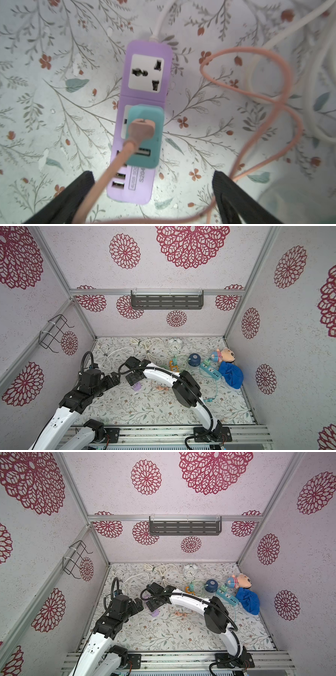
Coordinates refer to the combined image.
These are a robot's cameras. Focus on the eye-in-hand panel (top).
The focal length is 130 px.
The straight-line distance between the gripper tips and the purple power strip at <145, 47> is 11 centimeters.
